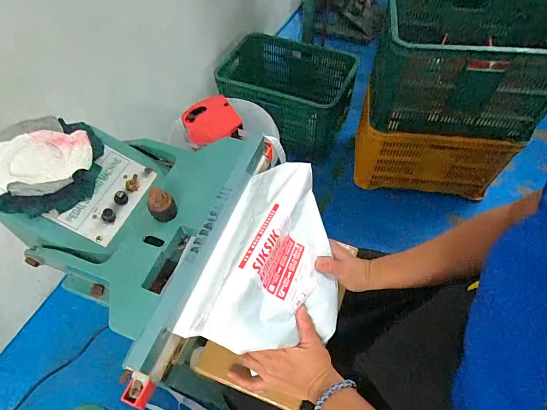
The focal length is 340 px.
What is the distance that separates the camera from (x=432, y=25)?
123.8 cm

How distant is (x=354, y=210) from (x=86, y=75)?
1.24 meters

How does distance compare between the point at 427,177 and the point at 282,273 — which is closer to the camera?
the point at 282,273

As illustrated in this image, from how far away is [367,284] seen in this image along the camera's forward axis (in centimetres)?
48.9

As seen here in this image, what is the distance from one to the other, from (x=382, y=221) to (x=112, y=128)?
4.246 feet

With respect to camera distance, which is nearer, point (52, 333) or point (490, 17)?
point (52, 333)

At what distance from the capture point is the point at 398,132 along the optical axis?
1.15 m

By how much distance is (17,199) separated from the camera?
15.57 inches

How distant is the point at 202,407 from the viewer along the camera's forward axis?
936 millimetres

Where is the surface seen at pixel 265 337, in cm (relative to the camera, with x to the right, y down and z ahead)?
(-1.0, 15.2, 37.2)

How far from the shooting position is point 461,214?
4.430ft

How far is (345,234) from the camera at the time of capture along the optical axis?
4.613 feet

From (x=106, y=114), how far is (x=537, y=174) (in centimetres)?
189.2

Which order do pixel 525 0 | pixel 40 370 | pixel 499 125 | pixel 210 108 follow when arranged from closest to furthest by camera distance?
pixel 210 108 < pixel 40 370 < pixel 499 125 < pixel 525 0

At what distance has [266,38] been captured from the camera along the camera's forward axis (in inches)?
56.32

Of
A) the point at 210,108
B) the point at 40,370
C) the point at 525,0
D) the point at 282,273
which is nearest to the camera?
the point at 282,273

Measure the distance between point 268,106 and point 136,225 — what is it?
0.99 metres

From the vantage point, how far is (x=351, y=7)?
2177 mm

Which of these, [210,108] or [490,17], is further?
[490,17]

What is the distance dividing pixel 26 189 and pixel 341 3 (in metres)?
2.22

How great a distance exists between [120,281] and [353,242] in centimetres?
115.3

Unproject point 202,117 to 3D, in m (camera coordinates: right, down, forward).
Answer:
(-0.163, -0.195, 0.779)

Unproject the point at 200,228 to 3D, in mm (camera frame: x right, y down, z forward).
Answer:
(-93, 31, 423)
